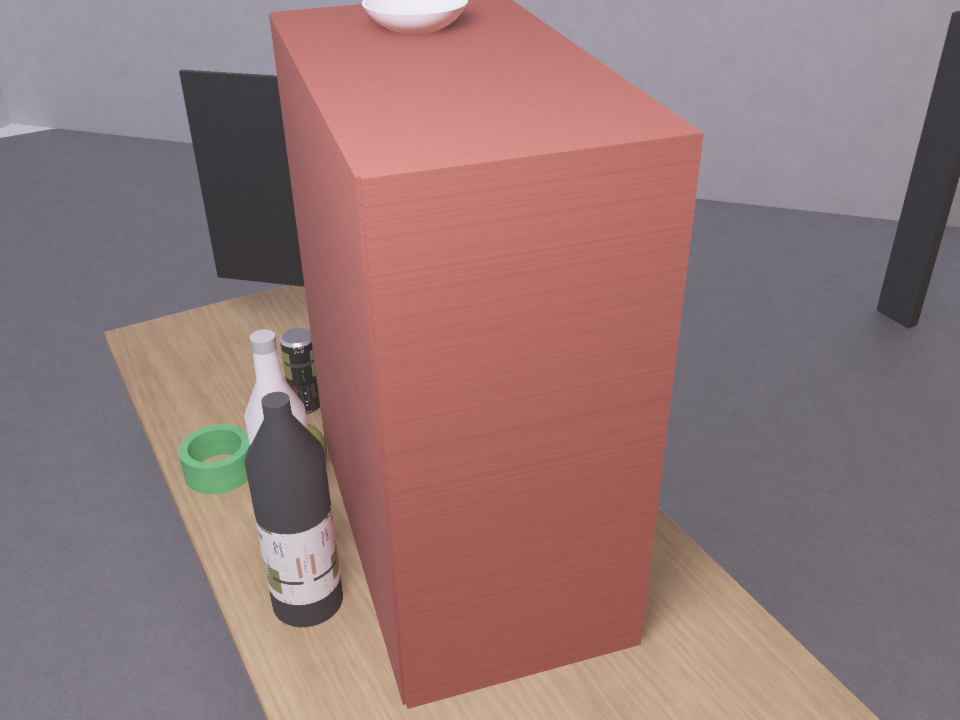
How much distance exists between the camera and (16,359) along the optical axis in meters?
3.23

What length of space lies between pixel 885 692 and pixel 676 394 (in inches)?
45.05

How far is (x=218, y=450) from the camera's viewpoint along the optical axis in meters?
1.43

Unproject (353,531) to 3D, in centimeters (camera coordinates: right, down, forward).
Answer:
(-16.9, 22.9, 127.6)

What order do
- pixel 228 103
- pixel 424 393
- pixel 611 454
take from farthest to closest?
pixel 228 103 > pixel 611 454 > pixel 424 393

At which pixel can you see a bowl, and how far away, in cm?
(414, 21), 100.5 cm

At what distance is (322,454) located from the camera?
106.9 centimetres

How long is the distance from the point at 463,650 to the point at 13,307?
3044 millimetres

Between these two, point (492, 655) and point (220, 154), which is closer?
point (492, 655)

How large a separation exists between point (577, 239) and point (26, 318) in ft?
10.36

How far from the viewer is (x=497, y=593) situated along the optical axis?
1009mm

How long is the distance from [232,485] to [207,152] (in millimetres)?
509

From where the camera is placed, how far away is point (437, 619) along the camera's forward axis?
1.00m

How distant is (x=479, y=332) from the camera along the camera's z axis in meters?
0.82

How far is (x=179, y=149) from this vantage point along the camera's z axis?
479.1cm

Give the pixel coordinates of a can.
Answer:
[300,366]

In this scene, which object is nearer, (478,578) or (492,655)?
(478,578)

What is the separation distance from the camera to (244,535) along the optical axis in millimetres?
1296

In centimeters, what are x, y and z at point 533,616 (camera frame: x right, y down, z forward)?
(5.9, 28.1, 104.7)
